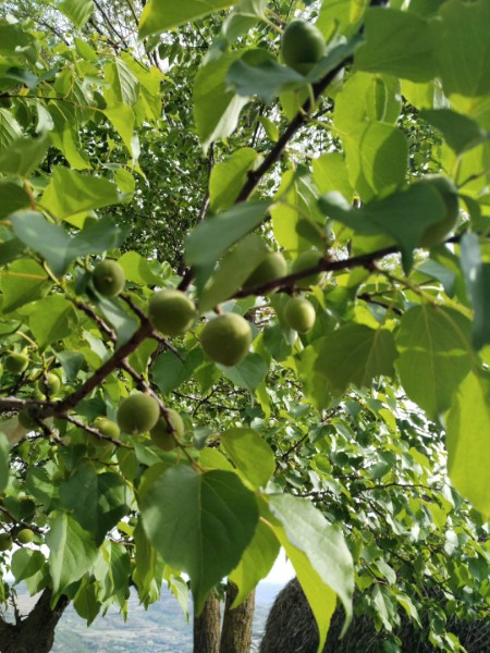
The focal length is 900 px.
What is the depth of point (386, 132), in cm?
47.9
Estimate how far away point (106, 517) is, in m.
0.618
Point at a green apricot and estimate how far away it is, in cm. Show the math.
Position in the image: (450, 211)
Edges: (437, 244), (446, 177)
Size in pixels = sqrt((446 - 437)**2 + (244 - 177)**2) = 68 px
Real size ~ 3.2 cm
Distance from the camera = focal length * real size / size in pixels = 900 * 3.2 / 68 = 42.4 cm
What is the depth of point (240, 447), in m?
0.550
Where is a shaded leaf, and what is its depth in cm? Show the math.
Position in the image: (199, 524)
Edges: (182, 466), (201, 608)
Size in pixels = sqrt((201 - 182)**2 + (608 - 466)**2) = 143 px
Real size ~ 7.3 cm
Distance from the camera = focal length * real size / size in pixels = 900 * 7.3 / 143 = 45.9 cm
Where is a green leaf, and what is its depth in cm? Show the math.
Position in the image: (315, 557)
Edges: (288, 495), (344, 629)
Size in pixels = sqrt((344 - 288)**2 + (629 - 495)**2) = 145 px
Real size ~ 7.3 cm
Distance from the camera = focal length * real size / size in pixels = 900 * 7.3 / 145 = 45.3 cm
